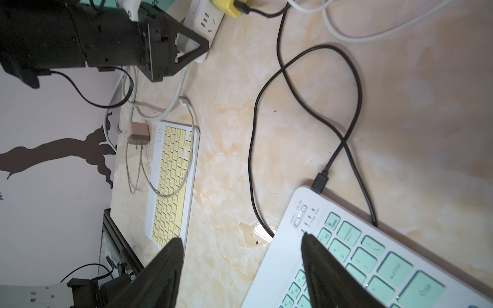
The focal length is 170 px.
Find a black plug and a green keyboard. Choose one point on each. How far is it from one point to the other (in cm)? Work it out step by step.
Black plug: at (320, 182), depth ≈ 16.9 cm
Green keyboard: at (373, 253), depth ≈ 14.3 cm
Difference across the image ≈ 5.9 cm
Depth difference = 16.9 - 14.3 = 2.6 cm
Total distance = sqrt(difference across the image^2 + depth difference^2) = sqrt(5.9^2 + 2.6^2) = 6.4 cm
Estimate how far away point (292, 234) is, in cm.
18.6
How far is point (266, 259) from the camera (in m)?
0.20
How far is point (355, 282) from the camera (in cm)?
6.3
